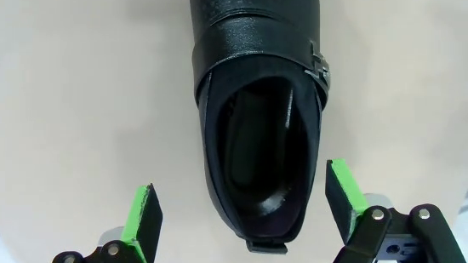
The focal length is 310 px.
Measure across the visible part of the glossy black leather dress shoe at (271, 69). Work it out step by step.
Physical span ≈ 7.4 cm
Opposite edges: (194, 74), (327, 67)
Span in the image = √((327 - 194)² + (74 - 67)²) = 133 px
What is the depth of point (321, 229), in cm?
29.1
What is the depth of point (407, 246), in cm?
7.9
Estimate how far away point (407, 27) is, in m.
0.225
